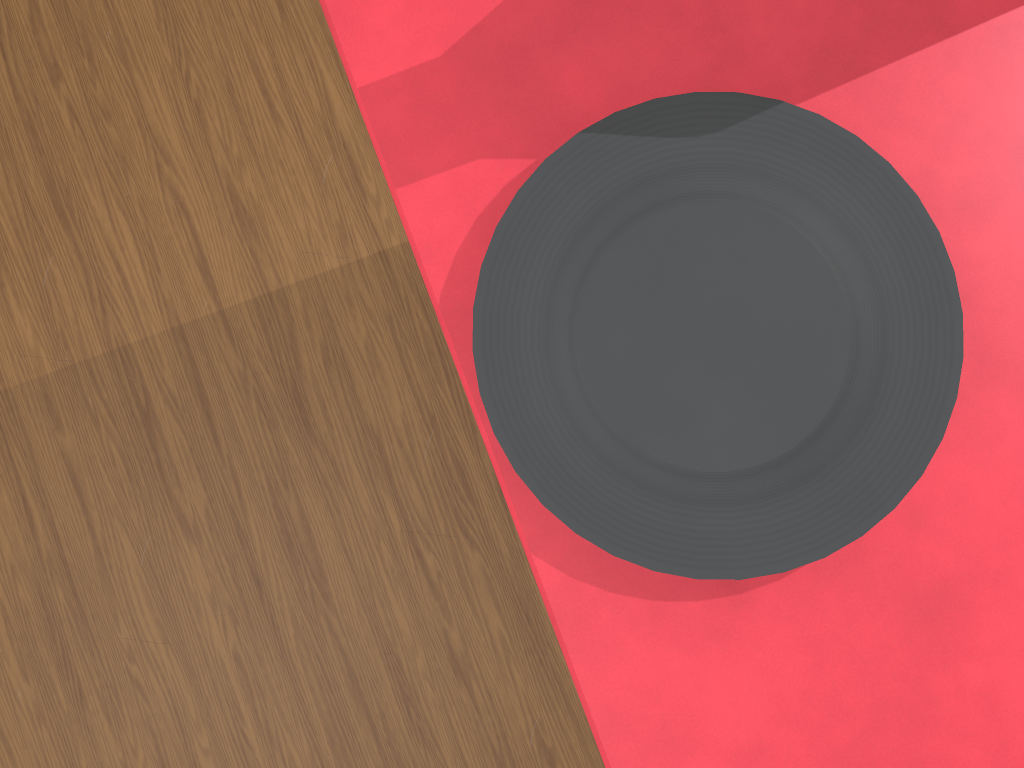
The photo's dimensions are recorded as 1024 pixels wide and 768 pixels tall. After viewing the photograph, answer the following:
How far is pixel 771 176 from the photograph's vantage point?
496mm

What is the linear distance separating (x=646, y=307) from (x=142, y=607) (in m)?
0.943

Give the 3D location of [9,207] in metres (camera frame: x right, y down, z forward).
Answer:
(-0.511, -0.180, 1.338)

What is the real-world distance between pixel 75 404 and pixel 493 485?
16.85 inches

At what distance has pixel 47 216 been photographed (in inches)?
52.65

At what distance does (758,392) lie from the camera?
0.494 meters

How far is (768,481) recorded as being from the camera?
0.488 m

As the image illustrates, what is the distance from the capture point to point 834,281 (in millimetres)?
498

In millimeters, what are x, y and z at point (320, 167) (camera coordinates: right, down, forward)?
(-196, -221, 1343)

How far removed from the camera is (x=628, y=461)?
0.489m

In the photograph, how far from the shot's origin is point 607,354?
49.5 cm

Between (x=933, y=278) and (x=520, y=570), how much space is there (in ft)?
2.833

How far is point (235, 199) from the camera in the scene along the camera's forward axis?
1.340m

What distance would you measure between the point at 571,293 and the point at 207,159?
0.932 meters

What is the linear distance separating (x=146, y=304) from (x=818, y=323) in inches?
38.04

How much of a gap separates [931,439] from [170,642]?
3.227ft

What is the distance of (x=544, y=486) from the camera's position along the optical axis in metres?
0.481

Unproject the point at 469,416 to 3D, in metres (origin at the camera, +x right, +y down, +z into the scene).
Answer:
(-0.043, 0.033, 1.322)
